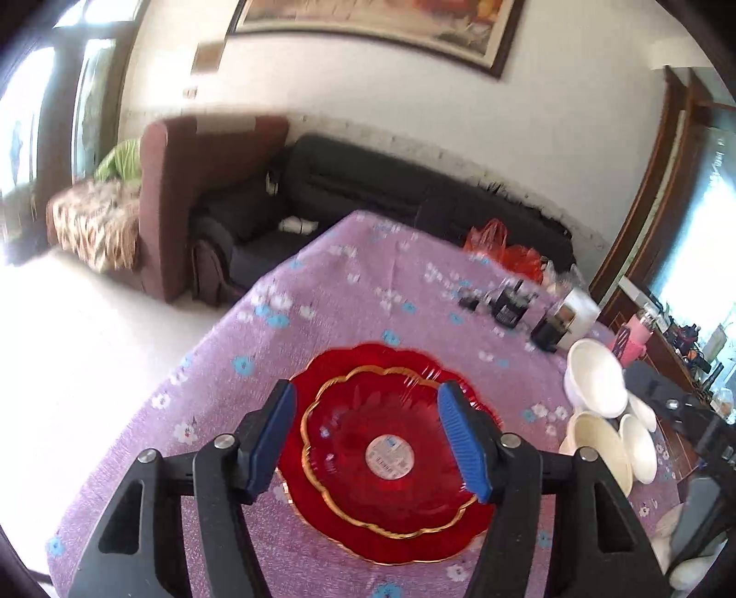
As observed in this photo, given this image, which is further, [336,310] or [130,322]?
[130,322]

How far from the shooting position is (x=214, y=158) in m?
1.00

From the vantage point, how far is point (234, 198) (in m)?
1.15

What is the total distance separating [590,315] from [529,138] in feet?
4.76

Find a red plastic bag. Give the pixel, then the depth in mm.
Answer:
[506, 251], 1186 mm

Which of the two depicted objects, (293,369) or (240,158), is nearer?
(293,369)

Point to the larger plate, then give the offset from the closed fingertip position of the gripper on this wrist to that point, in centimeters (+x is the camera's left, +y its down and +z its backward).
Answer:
(366, 353), offset (0.1, 0.7, -13.6)

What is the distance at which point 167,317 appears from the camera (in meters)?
1.16

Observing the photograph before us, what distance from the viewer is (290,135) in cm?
155.6

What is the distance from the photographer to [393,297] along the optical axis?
0.44 meters

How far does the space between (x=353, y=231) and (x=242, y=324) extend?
1.195ft

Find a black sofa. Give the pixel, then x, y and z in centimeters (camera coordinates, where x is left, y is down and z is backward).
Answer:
(368,183), at (-0.2, -67.8, -140.8)

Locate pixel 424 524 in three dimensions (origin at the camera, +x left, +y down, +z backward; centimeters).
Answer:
(-4.1, 15.7, -16.1)

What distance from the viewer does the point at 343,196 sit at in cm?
141.4

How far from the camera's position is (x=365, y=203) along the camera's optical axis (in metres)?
1.41

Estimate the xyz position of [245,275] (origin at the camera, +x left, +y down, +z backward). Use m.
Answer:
(0.528, -0.150, -1.134)

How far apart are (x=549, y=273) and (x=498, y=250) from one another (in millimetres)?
400

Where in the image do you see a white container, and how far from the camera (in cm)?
(581, 309), 43.7 cm

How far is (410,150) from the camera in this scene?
1.49 m

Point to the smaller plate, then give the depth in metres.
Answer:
[382, 456], 0.224 metres

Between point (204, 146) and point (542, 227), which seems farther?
point (542, 227)

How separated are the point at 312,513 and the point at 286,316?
8.73 inches
